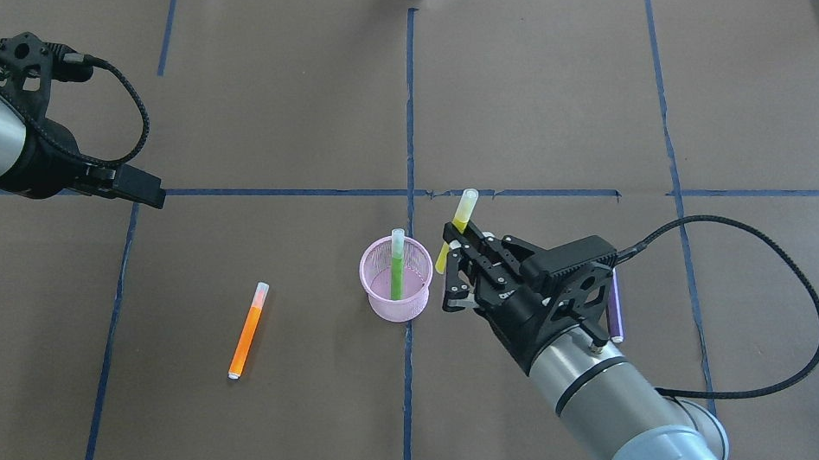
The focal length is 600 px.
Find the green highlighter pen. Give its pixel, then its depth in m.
(396, 281), 0.793 m
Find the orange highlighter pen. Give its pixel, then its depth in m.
(262, 288), 0.834 m
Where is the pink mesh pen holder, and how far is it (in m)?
(395, 281), 0.793 m
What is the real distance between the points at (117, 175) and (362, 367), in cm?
38.4
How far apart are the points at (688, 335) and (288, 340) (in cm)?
54.4
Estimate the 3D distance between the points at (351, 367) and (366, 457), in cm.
11.7
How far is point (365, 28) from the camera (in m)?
1.007
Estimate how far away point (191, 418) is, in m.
0.782
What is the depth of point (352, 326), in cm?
82.4
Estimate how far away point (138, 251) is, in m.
0.859
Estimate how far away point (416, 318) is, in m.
0.827
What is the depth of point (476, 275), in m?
0.588
